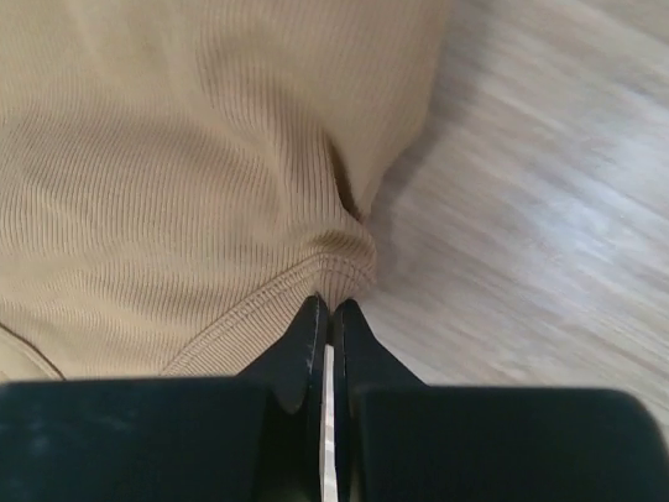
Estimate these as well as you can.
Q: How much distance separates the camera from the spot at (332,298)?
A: The spot at (332,298) appears at a camera distance of 13.6 cm.
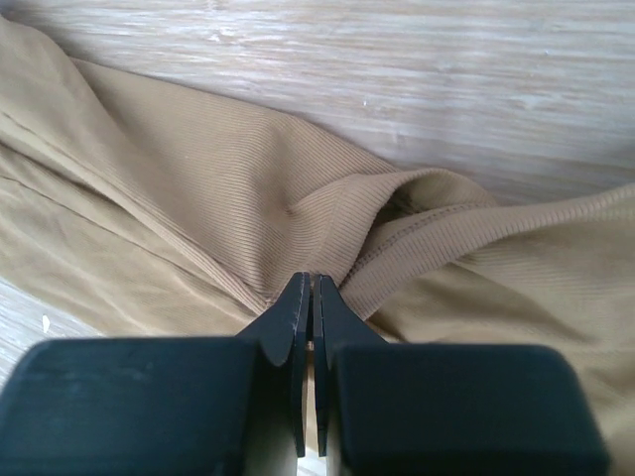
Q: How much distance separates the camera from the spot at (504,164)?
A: The spot at (504,164) appears at a camera distance of 16.4 cm.
